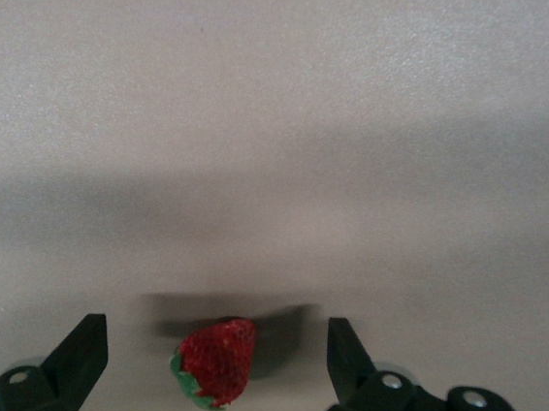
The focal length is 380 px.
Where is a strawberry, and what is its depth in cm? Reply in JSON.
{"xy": [211, 362], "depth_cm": 13.8}
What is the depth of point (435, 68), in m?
0.141
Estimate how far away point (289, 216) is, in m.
0.153
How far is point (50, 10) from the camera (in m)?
0.145
